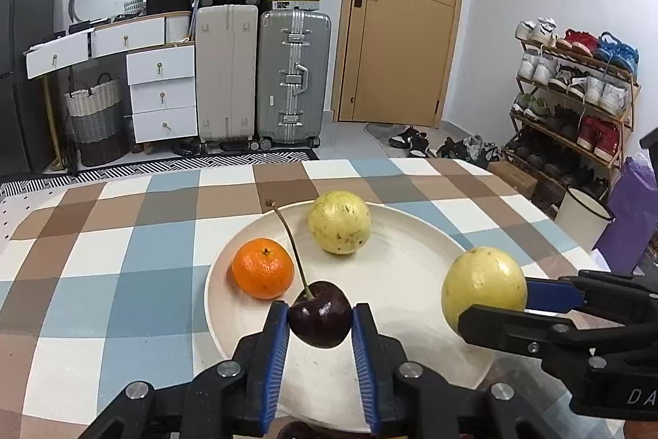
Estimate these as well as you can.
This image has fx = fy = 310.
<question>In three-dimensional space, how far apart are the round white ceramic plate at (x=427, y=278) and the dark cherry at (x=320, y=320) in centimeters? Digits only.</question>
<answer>17.3</answer>
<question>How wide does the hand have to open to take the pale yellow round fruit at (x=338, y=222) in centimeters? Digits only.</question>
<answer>5.6</answer>
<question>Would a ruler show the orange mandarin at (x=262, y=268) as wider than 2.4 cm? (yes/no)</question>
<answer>Yes</answer>
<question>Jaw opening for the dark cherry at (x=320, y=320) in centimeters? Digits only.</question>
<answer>2.7</answer>
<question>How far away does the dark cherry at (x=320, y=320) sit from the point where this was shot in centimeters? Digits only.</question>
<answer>12.1</answer>
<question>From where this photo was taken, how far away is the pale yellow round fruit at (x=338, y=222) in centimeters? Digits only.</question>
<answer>25.2</answer>
